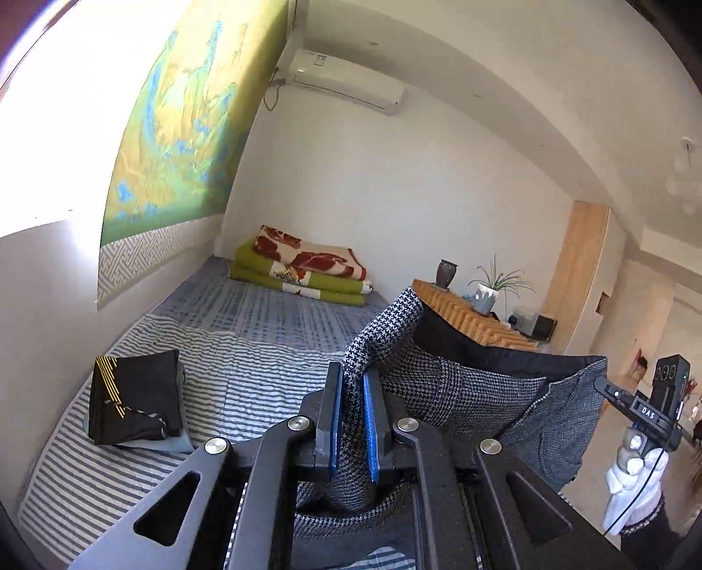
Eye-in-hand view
Which of the spot at (292, 345) and the striped bed near (245, 364) is at the greater distance from the camera?

The spot at (292, 345)

